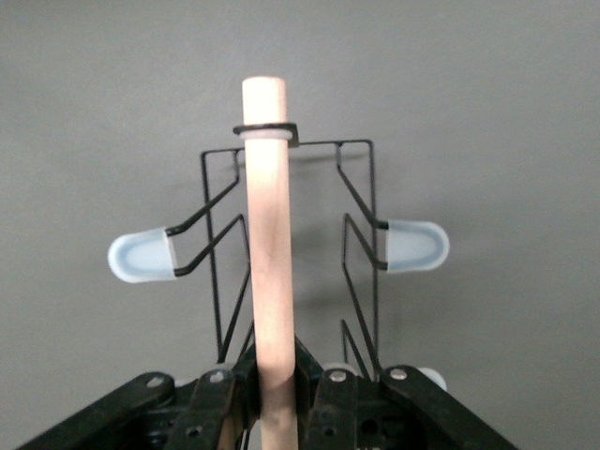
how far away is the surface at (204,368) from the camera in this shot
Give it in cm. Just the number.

37.0

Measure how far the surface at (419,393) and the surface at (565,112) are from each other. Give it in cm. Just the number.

33.6

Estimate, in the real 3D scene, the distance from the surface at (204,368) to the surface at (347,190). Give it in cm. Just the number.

23.0

